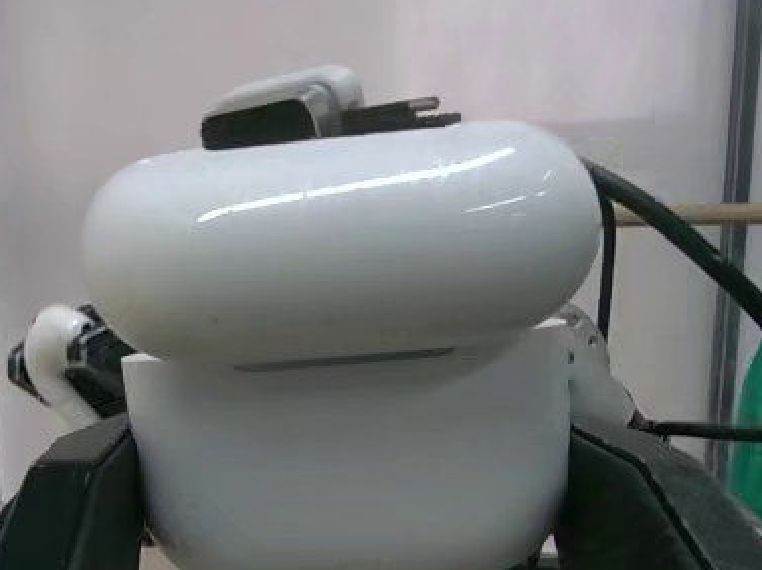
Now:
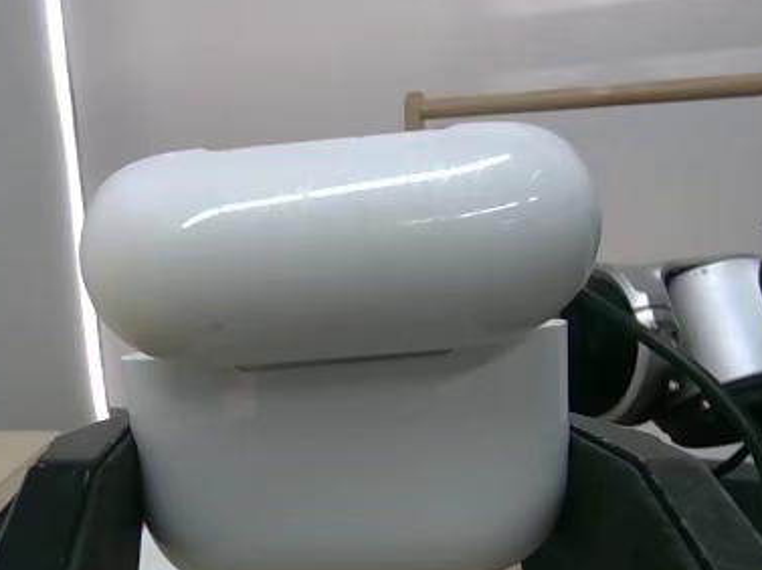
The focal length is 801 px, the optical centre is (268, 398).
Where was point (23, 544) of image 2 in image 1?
on the gripper
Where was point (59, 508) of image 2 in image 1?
on the gripper
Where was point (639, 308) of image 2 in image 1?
hidden
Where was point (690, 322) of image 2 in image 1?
hidden
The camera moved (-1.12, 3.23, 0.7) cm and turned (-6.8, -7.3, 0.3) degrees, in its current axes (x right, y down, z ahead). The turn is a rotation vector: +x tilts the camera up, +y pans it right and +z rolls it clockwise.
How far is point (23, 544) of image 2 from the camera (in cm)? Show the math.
In image 1: it moves with the camera, so can't triangulate
Depth ≈ 7.0 cm
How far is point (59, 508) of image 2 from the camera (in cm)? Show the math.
In image 1: it moves with the camera, so can't triangulate
Depth ≈ 7.5 cm
